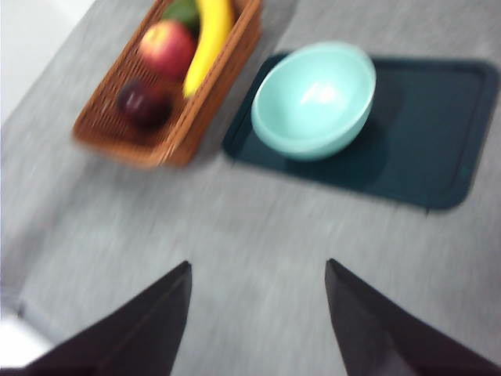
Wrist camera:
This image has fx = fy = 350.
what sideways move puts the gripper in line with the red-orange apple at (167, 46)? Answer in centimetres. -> Should be 12 cm to the left.
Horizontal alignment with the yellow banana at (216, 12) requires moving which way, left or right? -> Hmm, left.
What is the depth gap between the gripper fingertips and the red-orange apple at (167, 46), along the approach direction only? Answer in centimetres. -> 40 cm more.
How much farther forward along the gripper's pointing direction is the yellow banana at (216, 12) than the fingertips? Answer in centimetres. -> About 43 cm.
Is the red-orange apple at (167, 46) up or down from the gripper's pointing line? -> It's up in the gripper's frame.
